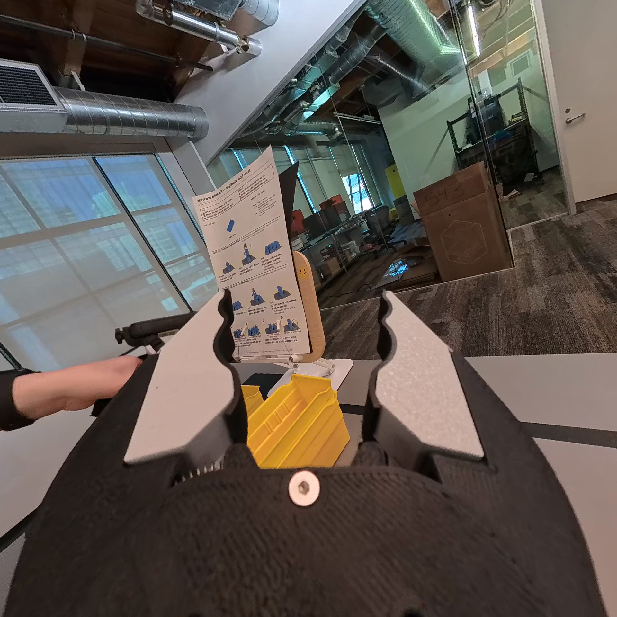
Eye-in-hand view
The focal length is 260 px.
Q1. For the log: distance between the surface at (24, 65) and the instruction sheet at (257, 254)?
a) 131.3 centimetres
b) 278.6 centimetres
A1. b

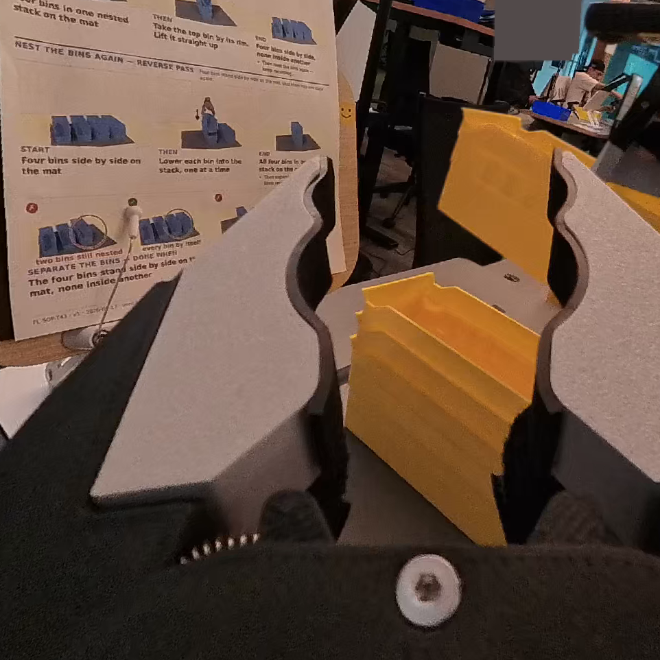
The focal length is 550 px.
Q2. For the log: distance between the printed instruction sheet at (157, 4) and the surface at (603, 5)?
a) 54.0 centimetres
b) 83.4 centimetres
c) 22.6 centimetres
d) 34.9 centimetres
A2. d

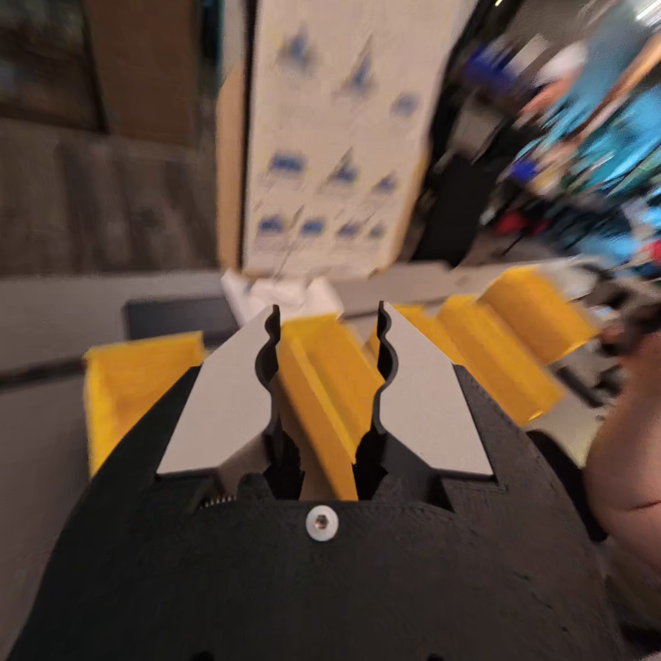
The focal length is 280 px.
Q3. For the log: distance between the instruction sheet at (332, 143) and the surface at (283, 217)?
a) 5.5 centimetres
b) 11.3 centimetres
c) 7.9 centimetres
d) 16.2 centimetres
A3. b

